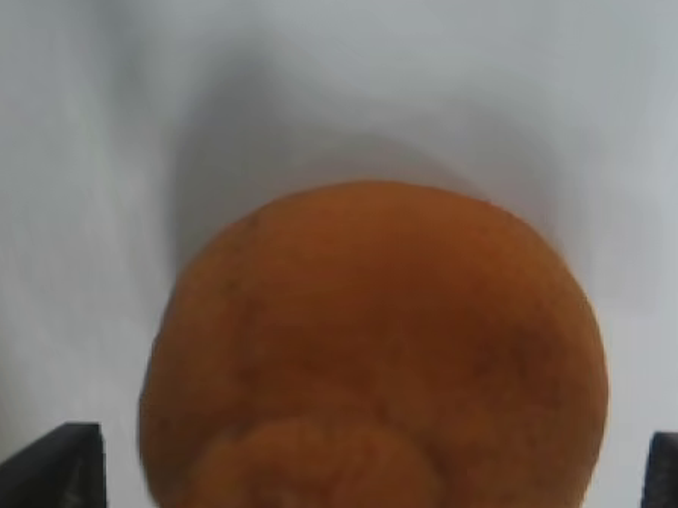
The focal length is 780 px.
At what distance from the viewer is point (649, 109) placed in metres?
0.144

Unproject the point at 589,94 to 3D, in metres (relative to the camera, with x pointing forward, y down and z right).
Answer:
(0.146, -0.030, 0.047)

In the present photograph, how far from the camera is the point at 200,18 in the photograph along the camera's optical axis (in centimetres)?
15.8

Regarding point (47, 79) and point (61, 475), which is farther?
point (47, 79)

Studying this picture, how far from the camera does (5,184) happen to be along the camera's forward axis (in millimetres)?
174

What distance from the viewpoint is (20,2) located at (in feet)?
0.541

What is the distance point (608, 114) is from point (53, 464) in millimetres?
111

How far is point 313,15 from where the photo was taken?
153 mm

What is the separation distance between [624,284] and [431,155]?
46mm

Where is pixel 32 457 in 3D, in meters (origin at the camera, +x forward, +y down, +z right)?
(0.104, 0.027, -0.040)

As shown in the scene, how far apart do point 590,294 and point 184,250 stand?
85 mm

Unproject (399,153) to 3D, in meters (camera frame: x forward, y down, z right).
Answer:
(0.155, -0.020, 0.012)

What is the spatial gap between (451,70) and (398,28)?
0.043 ft

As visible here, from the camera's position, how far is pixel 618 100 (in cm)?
14.5

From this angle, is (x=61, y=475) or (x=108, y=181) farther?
(x=108, y=181)

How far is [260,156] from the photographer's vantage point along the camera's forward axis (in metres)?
0.161

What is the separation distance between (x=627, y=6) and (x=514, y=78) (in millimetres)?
23

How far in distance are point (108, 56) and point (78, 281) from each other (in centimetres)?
4.9

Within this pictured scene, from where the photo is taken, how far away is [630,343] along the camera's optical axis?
0.154m

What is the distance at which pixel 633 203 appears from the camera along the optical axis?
0.148m

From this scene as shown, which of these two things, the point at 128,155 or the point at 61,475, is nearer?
the point at 61,475
